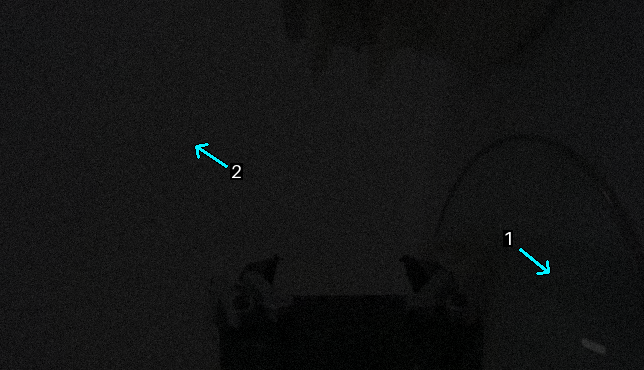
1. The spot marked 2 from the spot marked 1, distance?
roughly 21.8 inches
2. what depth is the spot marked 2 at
I'd say 23.7 inches.
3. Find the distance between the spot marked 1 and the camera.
Roughly 9.5 inches.
